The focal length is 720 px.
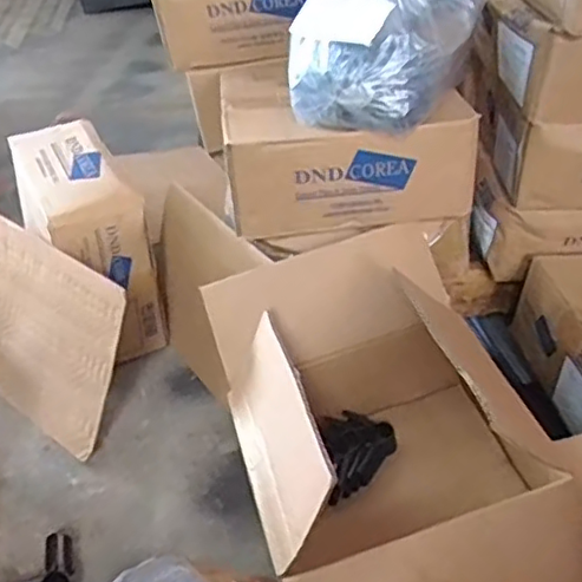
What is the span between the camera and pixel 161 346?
46.51 inches

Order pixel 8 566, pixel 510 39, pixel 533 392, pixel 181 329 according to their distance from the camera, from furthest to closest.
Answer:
pixel 181 329 → pixel 533 392 → pixel 510 39 → pixel 8 566

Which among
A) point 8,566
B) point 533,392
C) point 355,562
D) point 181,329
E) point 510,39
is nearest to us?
point 355,562

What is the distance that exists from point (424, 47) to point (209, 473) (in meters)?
0.623

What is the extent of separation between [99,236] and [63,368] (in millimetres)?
192

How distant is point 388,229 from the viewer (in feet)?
3.059

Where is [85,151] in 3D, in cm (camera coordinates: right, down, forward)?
(-32.5, -22.1, 113.1)

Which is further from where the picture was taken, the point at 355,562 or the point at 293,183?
the point at 293,183

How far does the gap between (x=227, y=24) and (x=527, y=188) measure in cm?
52.8

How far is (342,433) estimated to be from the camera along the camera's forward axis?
0.962 meters

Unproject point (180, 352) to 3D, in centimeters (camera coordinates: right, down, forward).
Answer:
(-18.3, 10.1, 119.0)

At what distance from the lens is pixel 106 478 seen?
0.986 m

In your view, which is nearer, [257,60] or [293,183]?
[293,183]

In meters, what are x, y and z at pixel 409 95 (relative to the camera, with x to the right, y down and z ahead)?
(0.142, -0.235, 0.850)

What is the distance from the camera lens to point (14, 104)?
2124 millimetres

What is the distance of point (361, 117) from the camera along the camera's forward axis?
871 mm

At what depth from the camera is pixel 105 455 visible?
40.22 inches

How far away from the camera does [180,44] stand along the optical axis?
1.152m

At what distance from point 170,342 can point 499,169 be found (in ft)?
1.953

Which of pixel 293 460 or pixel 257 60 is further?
pixel 257 60

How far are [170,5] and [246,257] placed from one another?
1.427ft

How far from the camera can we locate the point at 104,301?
0.944 m

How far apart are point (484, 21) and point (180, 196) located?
1.732ft
